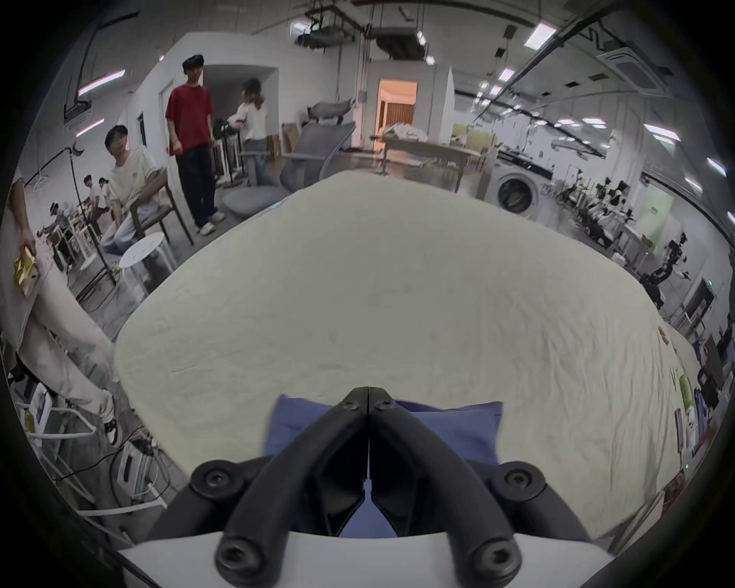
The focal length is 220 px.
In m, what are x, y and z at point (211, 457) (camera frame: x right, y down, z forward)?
(-0.175, 0.183, 0.154)

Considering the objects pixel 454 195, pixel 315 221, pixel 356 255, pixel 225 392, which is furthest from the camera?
pixel 454 195

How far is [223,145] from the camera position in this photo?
2.62 metres

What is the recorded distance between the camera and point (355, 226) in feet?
1.82

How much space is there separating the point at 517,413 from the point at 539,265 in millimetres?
493

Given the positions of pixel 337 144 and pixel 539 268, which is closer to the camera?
pixel 539 268

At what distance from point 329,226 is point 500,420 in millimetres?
546

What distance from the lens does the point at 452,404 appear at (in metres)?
0.24

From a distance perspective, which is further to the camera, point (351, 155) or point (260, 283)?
point (351, 155)

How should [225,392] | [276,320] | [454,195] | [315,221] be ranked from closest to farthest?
[225,392] < [276,320] < [315,221] < [454,195]

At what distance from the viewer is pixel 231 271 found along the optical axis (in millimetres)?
373

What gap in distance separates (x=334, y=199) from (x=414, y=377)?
62.9cm

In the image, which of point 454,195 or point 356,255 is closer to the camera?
point 356,255

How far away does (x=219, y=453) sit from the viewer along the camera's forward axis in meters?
0.16

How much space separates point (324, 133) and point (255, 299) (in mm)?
1404

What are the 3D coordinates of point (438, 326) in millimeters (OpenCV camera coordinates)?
(114, 51, 335)

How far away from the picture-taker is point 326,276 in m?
0.39

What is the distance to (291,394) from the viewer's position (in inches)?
8.94

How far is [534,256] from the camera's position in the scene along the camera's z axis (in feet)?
1.80

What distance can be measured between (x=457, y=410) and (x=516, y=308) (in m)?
0.26

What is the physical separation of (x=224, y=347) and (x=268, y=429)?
134 mm

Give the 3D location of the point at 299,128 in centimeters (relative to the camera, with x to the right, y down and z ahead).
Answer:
(-173.7, -418.7, 426.2)

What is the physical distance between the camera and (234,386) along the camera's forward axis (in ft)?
0.72
